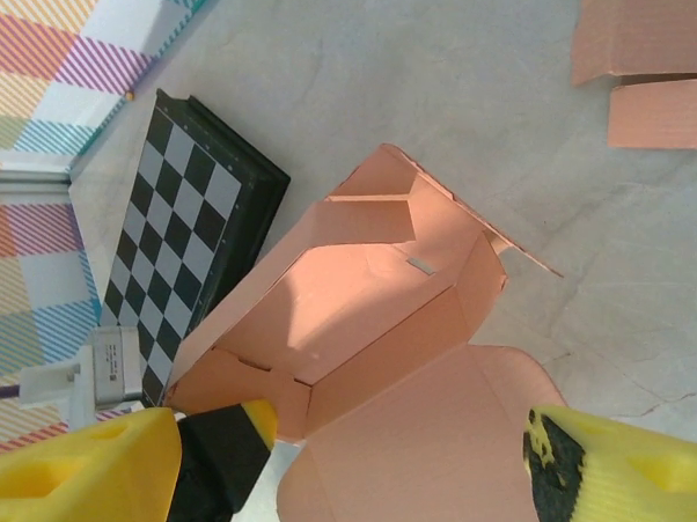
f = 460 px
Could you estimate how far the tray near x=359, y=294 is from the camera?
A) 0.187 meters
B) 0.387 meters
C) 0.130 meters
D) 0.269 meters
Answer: D
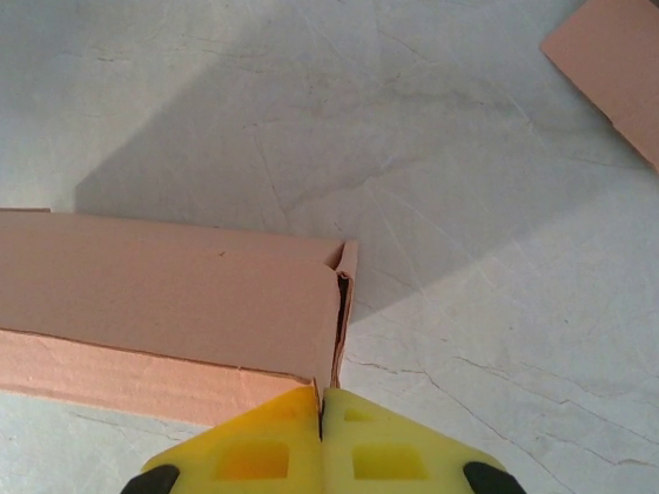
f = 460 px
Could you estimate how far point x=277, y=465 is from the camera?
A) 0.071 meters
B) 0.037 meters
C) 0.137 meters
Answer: A
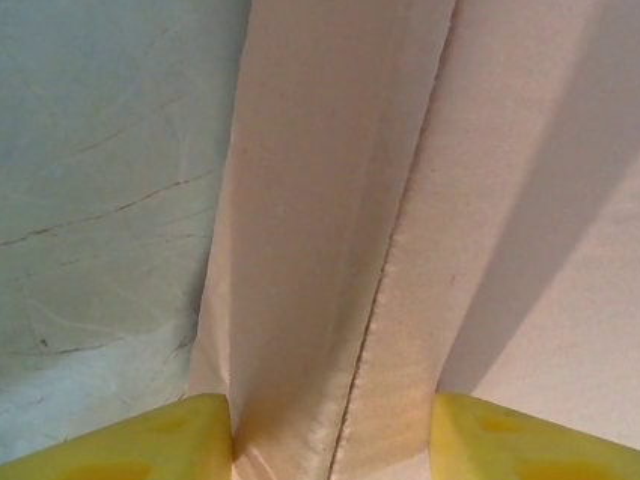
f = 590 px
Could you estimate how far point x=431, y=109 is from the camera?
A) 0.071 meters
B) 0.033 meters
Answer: A
